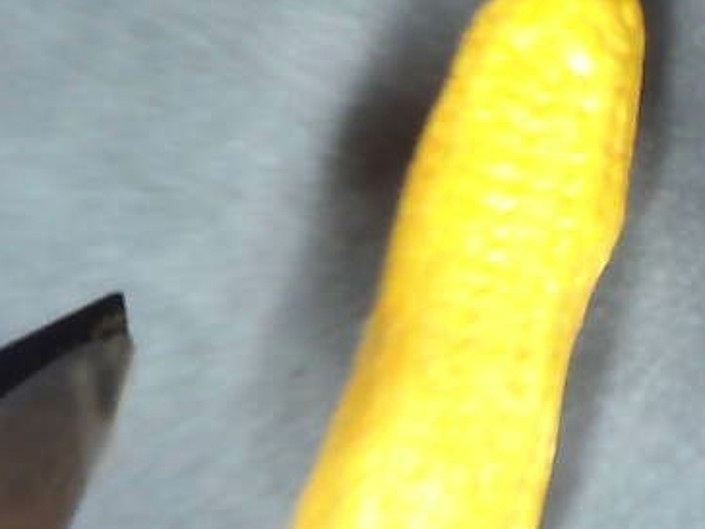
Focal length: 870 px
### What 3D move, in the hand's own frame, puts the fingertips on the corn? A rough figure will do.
1 centimeter right; 0 centimeters up; 1 centimeter forward

